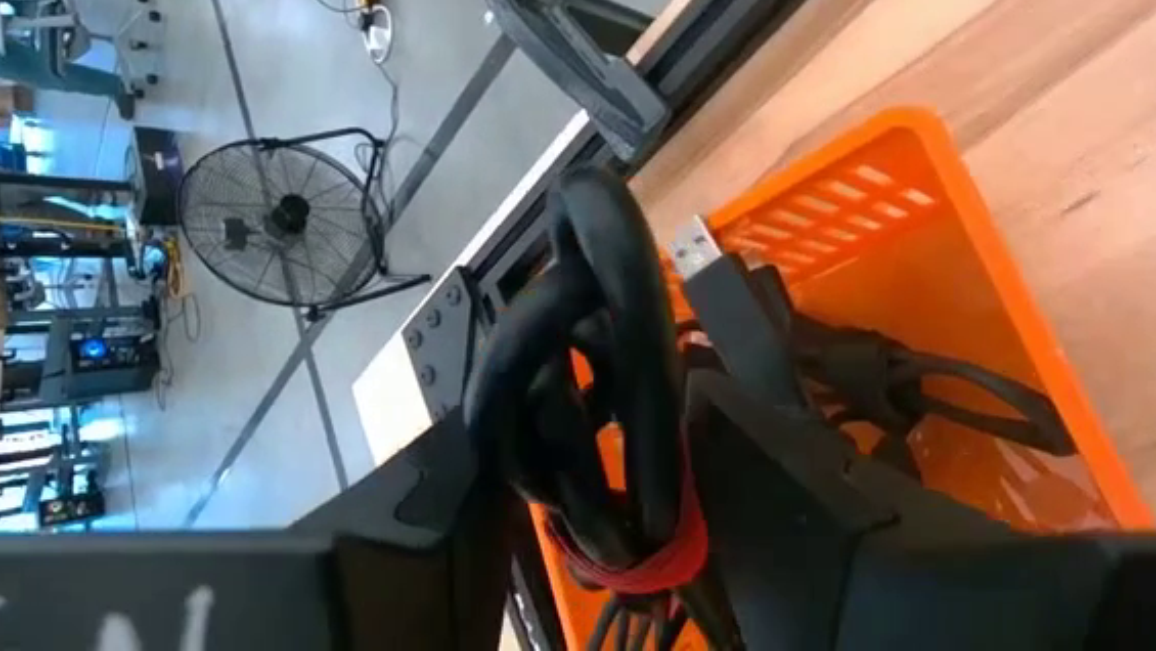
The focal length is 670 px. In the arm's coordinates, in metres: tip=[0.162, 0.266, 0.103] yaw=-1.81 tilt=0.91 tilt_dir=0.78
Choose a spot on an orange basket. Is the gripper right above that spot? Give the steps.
Orange basket: pixel (954, 263)
Where the gripper would land: (854, 380)
Error right in the picture ≈ 0.019 m
Error up in the picture ≈ 0.030 m
Picture right, in the arm's axes = (cos(yaw), sin(yaw)) = (cos(-1.81), sin(-1.81)) = (-0.237, -0.972)
Picture up, in the arm's axes = (-sin(yaw), cos(yaw)) = (0.972, -0.237)
Move = error right * picture right + error up * picture up = 0.019 * (-0.237, -0.972) + 0.030 * (0.972, -0.237) = (0.025, -0.026) m
New position = tip + move = (0.162, 0.266) + (0.025, -0.026) = (0.187, 0.240) m
Length of the move = sqrt(0.025^2 + (-0.026)^2) = 0.036 m
Lined up (within 0.02 m)? 0.036 >= 0.02, so no
